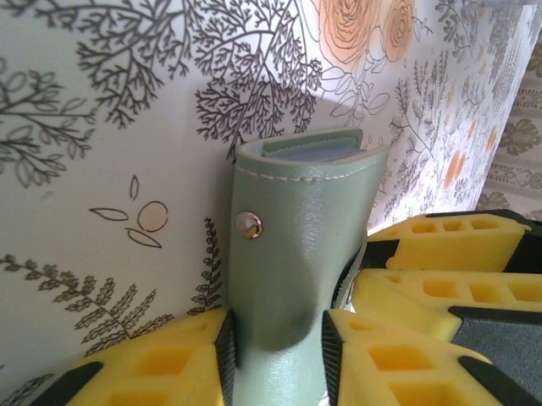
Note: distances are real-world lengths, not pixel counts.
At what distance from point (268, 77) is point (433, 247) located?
99mm

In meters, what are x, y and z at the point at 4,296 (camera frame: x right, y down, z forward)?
(-0.044, 0.015, 0.054)

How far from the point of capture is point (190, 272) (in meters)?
0.09

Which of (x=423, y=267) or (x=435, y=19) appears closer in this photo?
(x=423, y=267)

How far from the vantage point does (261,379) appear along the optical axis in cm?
9.9

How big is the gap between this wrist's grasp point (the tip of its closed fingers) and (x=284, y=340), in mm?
5

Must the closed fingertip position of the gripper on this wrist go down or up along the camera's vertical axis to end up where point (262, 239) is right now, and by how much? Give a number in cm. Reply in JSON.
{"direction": "up", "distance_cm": 2.6}

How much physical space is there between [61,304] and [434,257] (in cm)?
13.2

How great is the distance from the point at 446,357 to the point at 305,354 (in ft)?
0.16

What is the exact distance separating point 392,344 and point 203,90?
0.07 m

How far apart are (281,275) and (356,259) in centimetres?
4.3

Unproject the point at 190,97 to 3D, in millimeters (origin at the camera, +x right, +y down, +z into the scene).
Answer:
(-17, -22, 69)

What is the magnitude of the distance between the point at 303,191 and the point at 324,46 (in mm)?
52

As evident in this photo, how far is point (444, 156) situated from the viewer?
272 mm

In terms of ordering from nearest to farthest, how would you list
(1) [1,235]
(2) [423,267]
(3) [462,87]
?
(1) [1,235] < (2) [423,267] < (3) [462,87]

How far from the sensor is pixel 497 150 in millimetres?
628

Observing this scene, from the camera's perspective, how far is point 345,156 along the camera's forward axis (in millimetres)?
107

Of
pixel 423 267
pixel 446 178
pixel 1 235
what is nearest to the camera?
pixel 1 235

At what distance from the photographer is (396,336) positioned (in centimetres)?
7.2

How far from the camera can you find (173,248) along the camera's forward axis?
0.08 m

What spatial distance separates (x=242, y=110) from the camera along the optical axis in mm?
82

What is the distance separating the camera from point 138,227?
2.73 inches

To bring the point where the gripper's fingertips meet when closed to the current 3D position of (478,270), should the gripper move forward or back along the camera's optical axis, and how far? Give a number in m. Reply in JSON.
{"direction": "forward", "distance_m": 0.042}

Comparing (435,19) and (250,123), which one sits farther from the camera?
(435,19)

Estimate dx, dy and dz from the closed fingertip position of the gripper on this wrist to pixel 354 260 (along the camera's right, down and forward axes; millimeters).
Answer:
(26, -15, 20)

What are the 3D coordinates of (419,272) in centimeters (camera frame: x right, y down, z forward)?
(5.0, 2.4, 11.2)

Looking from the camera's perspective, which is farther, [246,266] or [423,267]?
[423,267]
